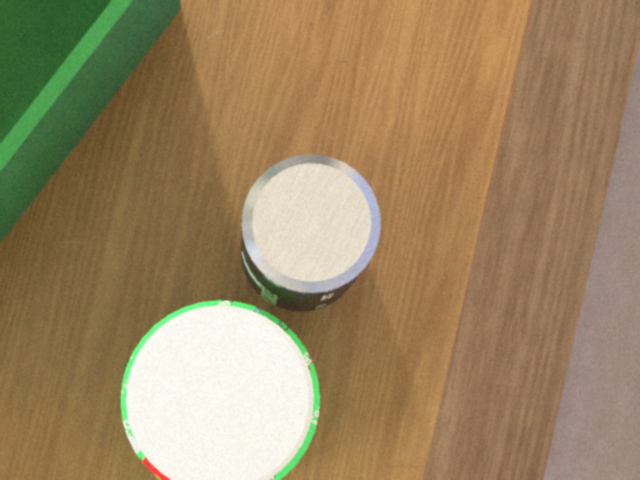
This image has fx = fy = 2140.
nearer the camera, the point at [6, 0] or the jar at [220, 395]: The jar at [220, 395]
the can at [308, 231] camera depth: 81.1cm
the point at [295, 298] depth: 85.3cm
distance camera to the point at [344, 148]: 94.9cm
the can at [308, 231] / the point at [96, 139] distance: 17.0cm
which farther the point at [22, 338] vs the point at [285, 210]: The point at [22, 338]
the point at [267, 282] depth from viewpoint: 83.5cm
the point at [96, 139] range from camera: 94.5cm
